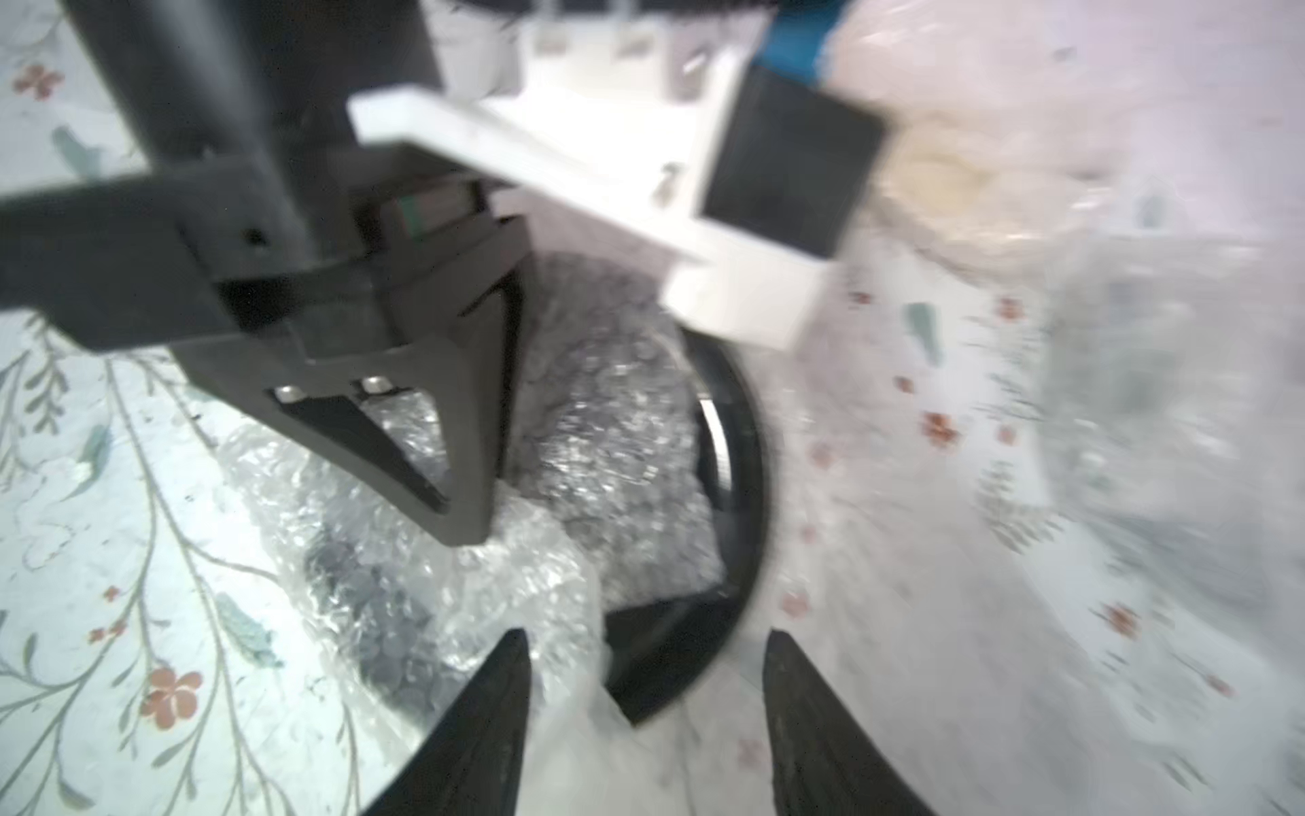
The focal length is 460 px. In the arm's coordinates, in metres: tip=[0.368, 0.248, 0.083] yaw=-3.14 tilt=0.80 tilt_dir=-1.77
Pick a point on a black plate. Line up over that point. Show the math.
Black plate: pixel (668, 638)
Spot straight below the gripper: (607, 617)
Error right in the picture ≈ 0.022 m
Error up in the picture ≈ -0.007 m
Picture right, in the arm's axes = (cos(yaw), sin(yaw)) = (cos(-3.14), sin(-3.14)) = (-1.000, -0.002)
Picture up, in the arm's axes = (-sin(yaw), cos(yaw)) = (0.002, -1.000)
Move = error right × picture right + error up × picture up = 0.022 × (-1.000, -0.002) + (-0.007) × (0.002, -1.000) = (-0.022, 0.007) m
New position = tip + move = (0.368, 0.248) + (-0.022, 0.007) = (0.346, 0.255) m
Length of the move = √((-0.022)² + 0.007²) = 0.023 m
Lined up to begin with (within 0.02 m)? 0.023 ≥ 0.02, so no
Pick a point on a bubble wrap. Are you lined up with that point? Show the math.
Bubble wrap: pixel (605, 429)
Spot straight below the gripper: (607, 617)
Error right in the picture ≈ -0.004 m
Error up in the picture ≈ 0.063 m
Picture right, in the arm's axes = (cos(yaw), sin(yaw)) = (cos(-3.14), sin(-3.14)) = (-1.000, -0.002)
Picture up, in the arm's axes = (-sin(yaw), cos(yaw)) = (0.002, -1.000)
Move = error right × picture right + error up × picture up = -0.004 × (-1.000, -0.002) + 0.063 × (0.002, -1.000) = (0.004, -0.063) m
New position = tip + move = (0.368, 0.248) + (0.004, -0.063) = (0.372, 0.185) m
Length of the move = √(0.004² + (-0.063)²) = 0.063 m
Lined up (within 0.02 m)? 0.063 ≥ 0.02, so no
